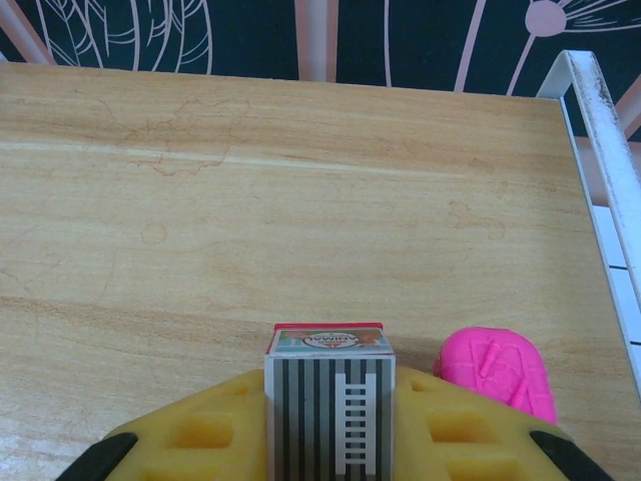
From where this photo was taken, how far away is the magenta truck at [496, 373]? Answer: 9.4 cm.
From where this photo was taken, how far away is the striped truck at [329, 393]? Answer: 7.9 cm.
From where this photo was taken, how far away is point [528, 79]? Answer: 41.7 cm.
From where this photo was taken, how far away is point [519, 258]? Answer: 14.5 cm.
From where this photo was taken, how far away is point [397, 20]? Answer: 38.3 cm.
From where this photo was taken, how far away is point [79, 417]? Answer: 11.9 cm.
